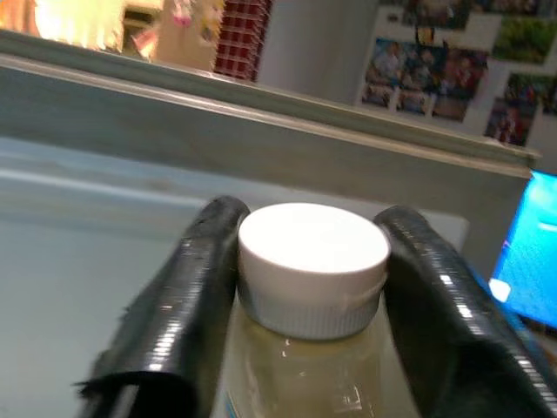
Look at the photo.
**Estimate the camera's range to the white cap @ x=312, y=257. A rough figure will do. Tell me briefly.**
3 inches, roughly.

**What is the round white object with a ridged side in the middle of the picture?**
It is the cap on a bottle.

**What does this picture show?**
It shows a white-capped bottle between two black gripper fingers, with a room blurred in the background.

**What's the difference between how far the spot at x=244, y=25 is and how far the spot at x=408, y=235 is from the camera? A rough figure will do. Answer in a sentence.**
Depth difference is 43 inches.

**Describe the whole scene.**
Two shiny black gripper fingers are on either side of a clear bottle with a white cap. Behind them is a pale grey surface with a raised edge. In the blurry background there are photos on a wall, a dark red patterned object and a bright blue screen.

